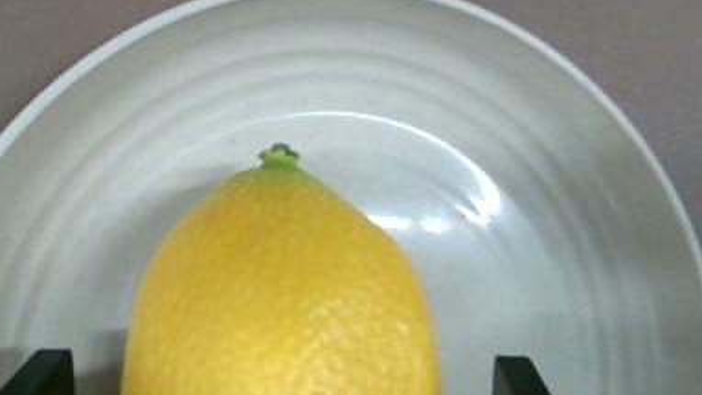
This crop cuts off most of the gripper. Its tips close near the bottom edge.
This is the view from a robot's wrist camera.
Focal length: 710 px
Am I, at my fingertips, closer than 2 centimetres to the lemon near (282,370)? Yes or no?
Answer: no
